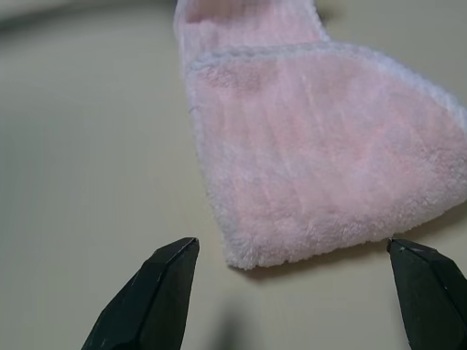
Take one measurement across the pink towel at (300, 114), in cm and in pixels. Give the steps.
True size ≈ 13.0 cm
Endpoints: (197, 141), (428, 82)
Size in pixels = √((428 - 197)² + (141 - 82)²) = 238 px
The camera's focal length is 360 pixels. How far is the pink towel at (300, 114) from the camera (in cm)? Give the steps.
Depth = focal length × true size / size in pixels = 360 × 13.0 / 238 = 19.7 cm
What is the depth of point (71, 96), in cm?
26.5
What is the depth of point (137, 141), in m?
0.228
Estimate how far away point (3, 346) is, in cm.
14.5
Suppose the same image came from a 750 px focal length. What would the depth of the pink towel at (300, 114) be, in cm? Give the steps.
Depth = focal length × true size / size in pixels = 750 × 13.0 / 238 = 41.0 cm
